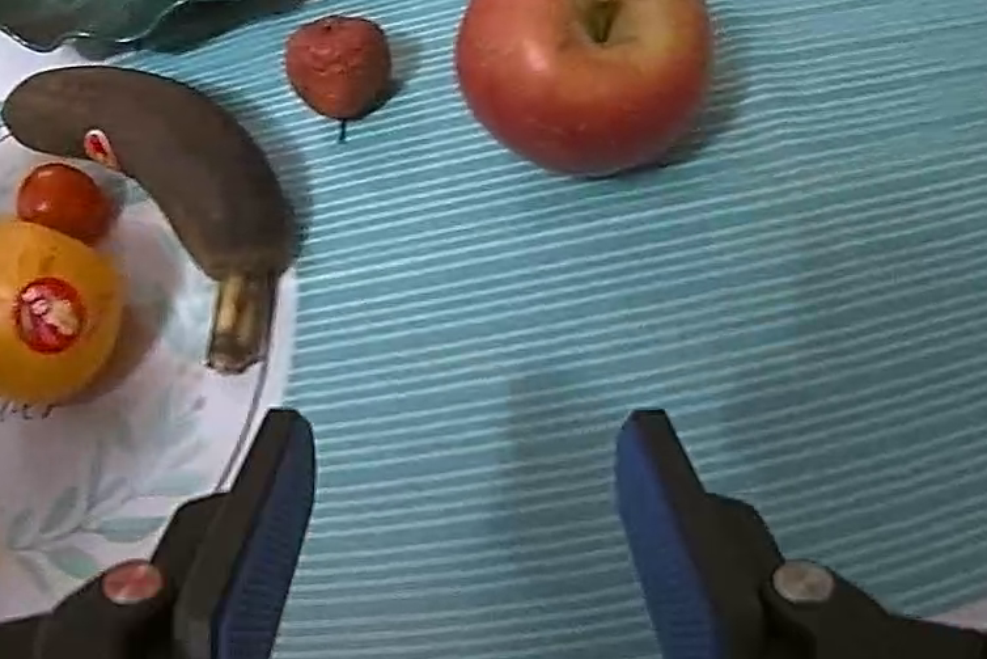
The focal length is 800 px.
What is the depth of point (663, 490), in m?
0.096
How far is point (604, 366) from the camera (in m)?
0.190
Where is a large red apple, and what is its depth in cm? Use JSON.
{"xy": [580, 54], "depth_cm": 17.5}
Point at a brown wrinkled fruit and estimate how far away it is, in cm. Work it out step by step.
Location: (340, 67)
Opposite edges: (286, 68), (392, 68)
Apparent span = 392 - 286 = 106 px
Real span ≈ 3.1 cm
Distance from the camera = focal length · real span / apparent span = 800 · 3.1 / 106 = 23.4 cm
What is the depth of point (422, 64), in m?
0.251
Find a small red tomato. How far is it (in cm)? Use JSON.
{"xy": [56, 197], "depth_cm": 23.0}
